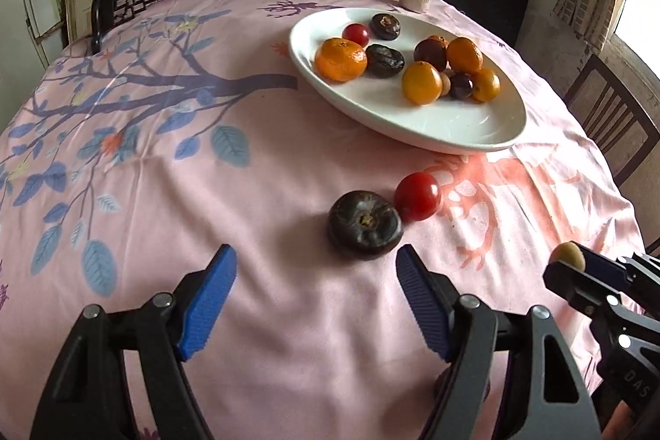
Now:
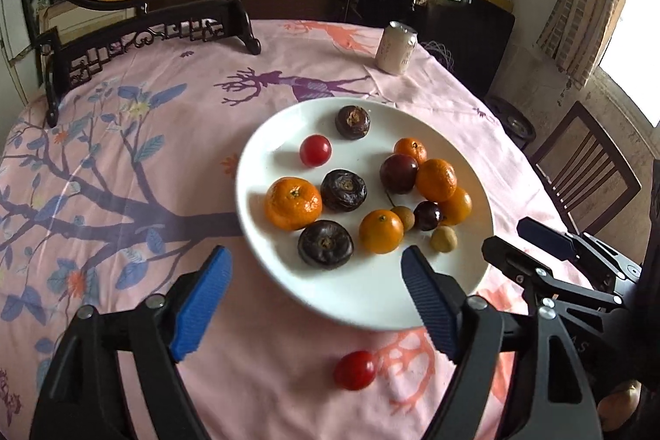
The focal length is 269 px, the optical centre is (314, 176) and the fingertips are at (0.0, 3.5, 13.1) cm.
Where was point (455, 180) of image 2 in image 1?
[482, 58]
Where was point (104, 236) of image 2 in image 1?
[151, 101]
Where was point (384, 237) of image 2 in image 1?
[425, 87]
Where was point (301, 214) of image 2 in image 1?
[350, 59]
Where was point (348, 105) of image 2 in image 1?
[380, 13]
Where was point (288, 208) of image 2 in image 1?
[338, 53]
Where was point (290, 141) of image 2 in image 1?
[332, 33]
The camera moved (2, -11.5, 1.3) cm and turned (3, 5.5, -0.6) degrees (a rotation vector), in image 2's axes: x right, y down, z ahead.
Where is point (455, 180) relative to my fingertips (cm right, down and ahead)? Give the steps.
In image 1: (482, 58)
Lens distortion: too large to triangulate
Estimated depth ≈ 22.4 cm
Right of the camera ≈ 13.0 cm
Down from the camera ≈ 0.3 cm
Offset = (right, down, depth) − fingertips = (13.0, 0.3, 22.4) − (0.0, 3.5, 13.1) = (13.0, -3.2, 9.3) cm
Between the fingers? no
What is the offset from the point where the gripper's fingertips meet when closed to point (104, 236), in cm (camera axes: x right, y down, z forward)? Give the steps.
In image 1: (151, 101)
Lens distortion: too large to triangulate
Estimated depth ≈ 18.4 cm
Right of the camera ≈ -19.2 cm
Down from the camera ≈ 5.4 cm
Offset = (right, down, depth) − fingertips = (-19.2, 5.4, 18.4) − (0.0, 3.5, 13.1) = (-19.2, 1.9, 5.3) cm
Between the fingers? no
